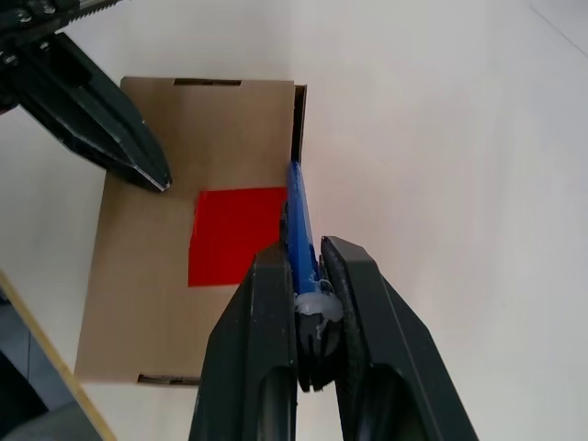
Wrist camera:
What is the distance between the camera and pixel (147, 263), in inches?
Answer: Roughly 5.6 in
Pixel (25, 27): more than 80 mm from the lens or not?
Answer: Yes
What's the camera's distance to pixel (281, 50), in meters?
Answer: Roughly 0.266 m
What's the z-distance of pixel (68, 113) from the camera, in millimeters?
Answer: Roughly 135 mm
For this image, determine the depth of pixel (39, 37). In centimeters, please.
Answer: Roughly 13.3 cm
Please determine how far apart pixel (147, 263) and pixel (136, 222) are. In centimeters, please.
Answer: Roughly 1.9 cm
